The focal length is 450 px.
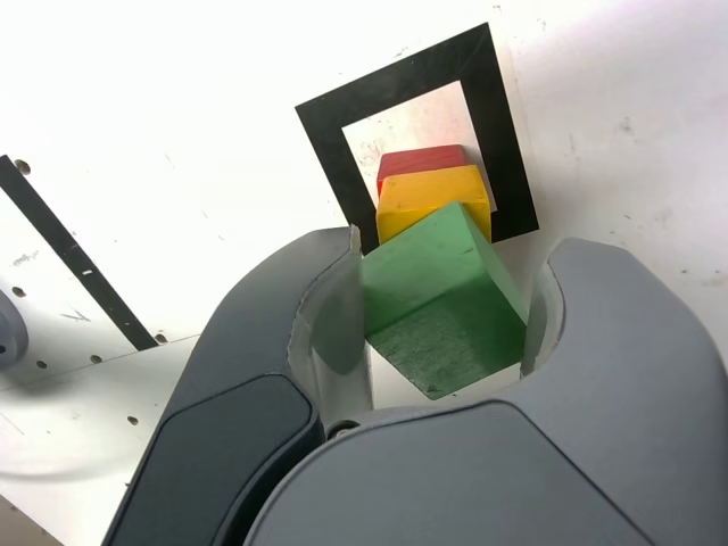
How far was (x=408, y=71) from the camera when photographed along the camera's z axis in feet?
0.680

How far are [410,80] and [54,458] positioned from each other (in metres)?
0.457

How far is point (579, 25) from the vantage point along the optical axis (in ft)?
0.624

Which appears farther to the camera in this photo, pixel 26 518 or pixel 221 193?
pixel 26 518

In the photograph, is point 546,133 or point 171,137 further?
point 171,137

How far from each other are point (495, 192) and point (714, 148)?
0.334 feet

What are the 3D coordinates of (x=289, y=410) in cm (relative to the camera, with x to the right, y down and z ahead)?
(-1.1, 2.1, 6.9)

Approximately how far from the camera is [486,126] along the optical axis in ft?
0.709

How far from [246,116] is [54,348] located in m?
0.247

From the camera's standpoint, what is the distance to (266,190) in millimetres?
247

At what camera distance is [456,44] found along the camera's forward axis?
0.199 meters

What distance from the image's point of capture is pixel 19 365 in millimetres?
350

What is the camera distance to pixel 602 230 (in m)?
0.236

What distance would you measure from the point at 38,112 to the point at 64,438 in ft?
0.971

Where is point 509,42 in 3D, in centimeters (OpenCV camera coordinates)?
(6.6, -10.3, 19.7)

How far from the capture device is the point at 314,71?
212 mm

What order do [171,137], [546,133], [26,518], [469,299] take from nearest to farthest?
[469,299] < [546,133] < [171,137] < [26,518]

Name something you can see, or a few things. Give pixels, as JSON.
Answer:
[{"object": "green cube", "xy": [438, 289]}]
